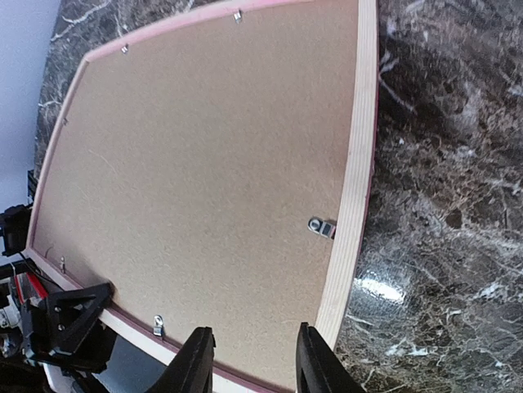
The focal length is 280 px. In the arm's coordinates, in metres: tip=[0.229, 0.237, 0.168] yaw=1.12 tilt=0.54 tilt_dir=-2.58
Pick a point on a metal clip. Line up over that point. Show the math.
Metal clip: at (324, 228)
Where the gripper would land: (313, 266)
Error right in the image ≈ 0.004 m
Error up in the image ≈ 0.022 m
Image right, in the arm's axes = (cos(yaw), sin(yaw)) = (cos(1.12), sin(1.12)) = (0.436, 0.900)
Image up, in the arm's axes = (-sin(yaw), cos(yaw)) = (-0.900, 0.436)
Move = error right × image right + error up × image up = 0.004 × (0.436, 0.900) + 0.022 × (-0.900, 0.436) = (-0.018, 0.013) m
New position = tip + move = (0.229, 0.237) + (-0.018, 0.013) = (0.211, 0.250) m
Length of the move = √((-0.018)² + 0.013²) = 0.022 m
Lined up already (within 0.02 m)? 0.022 ≥ 0.02, so no
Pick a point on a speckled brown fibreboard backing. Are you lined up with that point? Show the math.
Speckled brown fibreboard backing: at (189, 176)
Where the gripper would land: (313, 266)
Error right in the image ≈ -0.104 m
Error up in the image ≈ 0.047 m
Image right, in the arm's axes = (cos(yaw), sin(yaw)) = (cos(1.12), sin(1.12)) = (0.436, 0.900)
Image up, in the arm's axes = (-sin(yaw), cos(yaw)) = (-0.900, 0.436)
Move = error right × image right + error up × image up = -0.104 × (0.436, 0.900) + 0.047 × (-0.900, 0.436) = (-0.088, -0.073) m
New position = tip + move = (0.229, 0.237) + (-0.088, -0.073) = (0.141, 0.164) m
Length of the move = √((-0.088)² + (-0.073)²) = 0.114 m
Lined up (within 0.02 m)? 0.114 ≥ 0.02, so no
